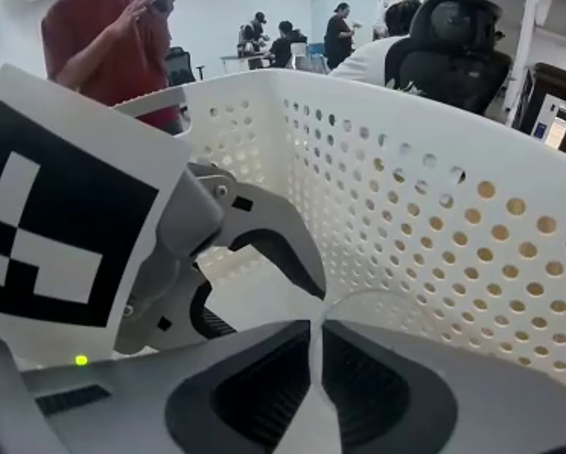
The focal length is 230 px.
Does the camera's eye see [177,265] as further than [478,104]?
No

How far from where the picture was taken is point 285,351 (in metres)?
0.088

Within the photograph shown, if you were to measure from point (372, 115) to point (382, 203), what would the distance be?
5.8cm

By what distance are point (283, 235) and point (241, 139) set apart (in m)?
0.116

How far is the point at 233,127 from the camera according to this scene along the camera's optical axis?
7.87 inches

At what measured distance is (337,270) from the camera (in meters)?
0.231

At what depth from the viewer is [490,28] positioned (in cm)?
33.3

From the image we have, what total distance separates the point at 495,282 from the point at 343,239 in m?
0.125

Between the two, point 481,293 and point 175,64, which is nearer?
point 481,293

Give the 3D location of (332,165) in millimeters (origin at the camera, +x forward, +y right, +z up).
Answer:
(171, 38, 48)

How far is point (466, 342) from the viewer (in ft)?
0.410

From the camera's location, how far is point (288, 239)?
14.4 centimetres

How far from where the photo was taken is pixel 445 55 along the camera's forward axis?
0.430 metres

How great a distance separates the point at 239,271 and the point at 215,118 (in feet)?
0.681

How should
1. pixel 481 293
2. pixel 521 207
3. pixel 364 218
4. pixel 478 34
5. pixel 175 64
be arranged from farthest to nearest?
1. pixel 175 64
2. pixel 478 34
3. pixel 364 218
4. pixel 481 293
5. pixel 521 207

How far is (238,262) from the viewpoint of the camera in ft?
1.047

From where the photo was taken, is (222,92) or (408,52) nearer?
(222,92)

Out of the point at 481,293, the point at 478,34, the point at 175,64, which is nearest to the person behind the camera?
the point at 481,293

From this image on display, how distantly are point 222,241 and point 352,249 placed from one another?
11.6cm

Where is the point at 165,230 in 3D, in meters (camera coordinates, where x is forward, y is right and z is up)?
(0.084, -0.045, -0.002)

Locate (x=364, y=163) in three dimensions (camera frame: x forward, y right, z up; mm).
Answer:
(142, 54, 42)

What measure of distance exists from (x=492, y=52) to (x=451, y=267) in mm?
760

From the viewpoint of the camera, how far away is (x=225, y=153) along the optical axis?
208mm
